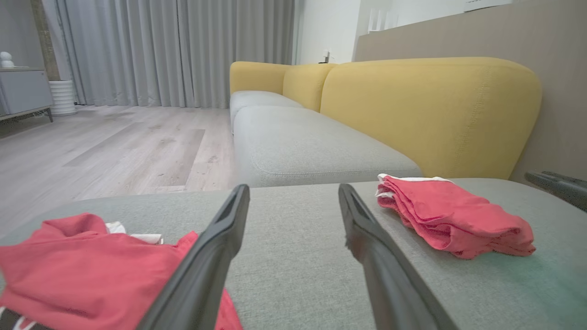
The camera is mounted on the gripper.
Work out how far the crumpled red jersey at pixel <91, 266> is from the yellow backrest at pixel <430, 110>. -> 0.879 m
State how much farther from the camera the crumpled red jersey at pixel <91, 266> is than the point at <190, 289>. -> 0.107 m
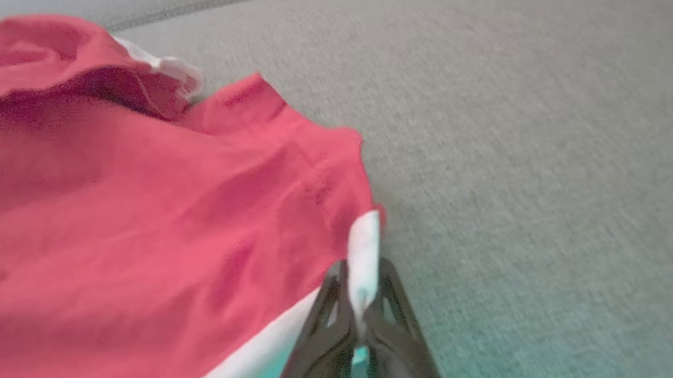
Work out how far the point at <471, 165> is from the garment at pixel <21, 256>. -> 0.154 m
